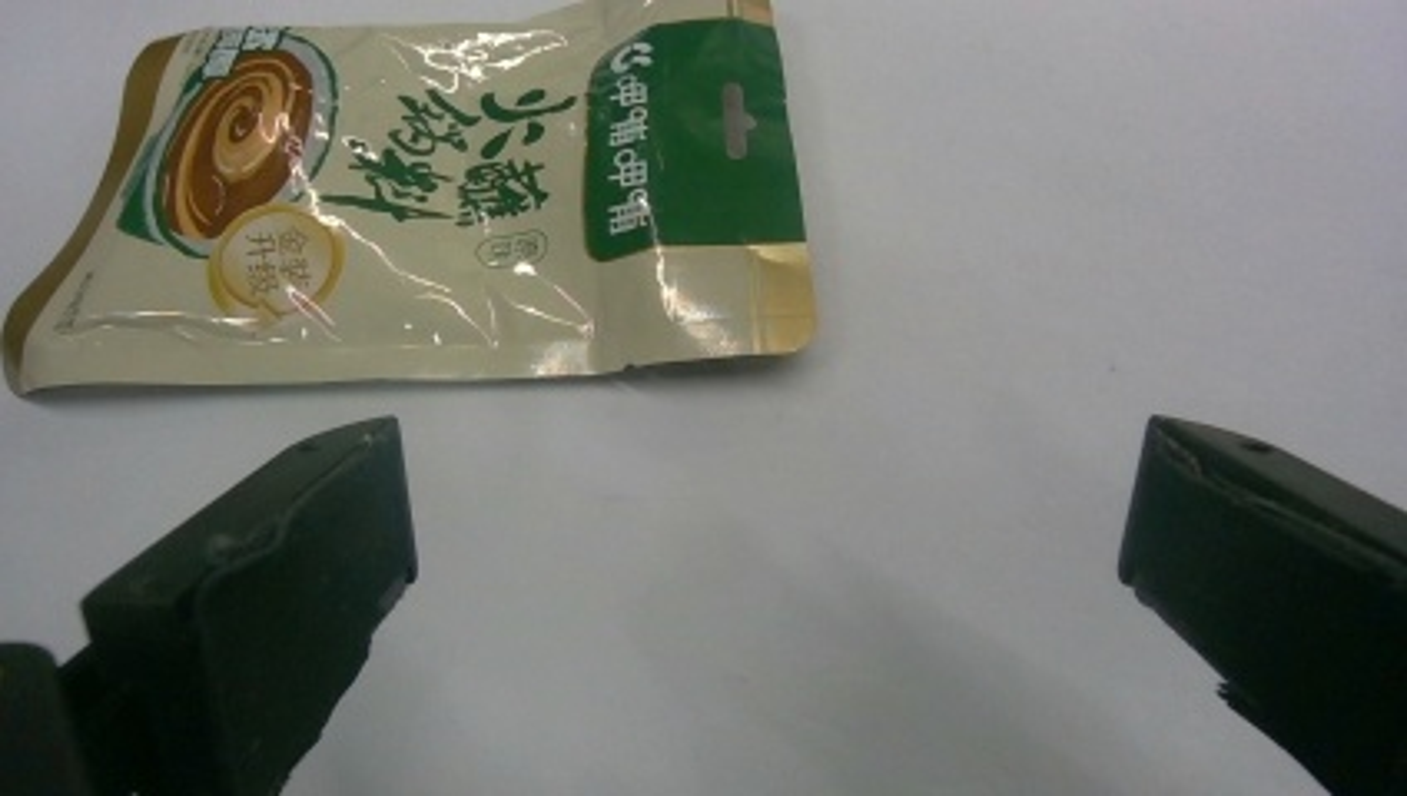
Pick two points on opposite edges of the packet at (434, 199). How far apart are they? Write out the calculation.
Real size: about 17.6 cm
Opposite edges: (81, 227), (795, 171)
Size in pixels = sqrt((795 - 81)^2 + (227 - 171)^2) = 716 px
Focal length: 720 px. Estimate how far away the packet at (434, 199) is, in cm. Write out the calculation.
Distance from the camera = focal length * real size / size in pixels = 720 * 17.6 / 716 = 17.7 cm
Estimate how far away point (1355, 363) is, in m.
0.17
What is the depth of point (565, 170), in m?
0.17
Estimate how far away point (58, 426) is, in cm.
16.0
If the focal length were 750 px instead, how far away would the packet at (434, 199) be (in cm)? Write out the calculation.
Distance from the camera = focal length * real size / size in pixels = 750 * 17.6 / 716 = 18.4 cm
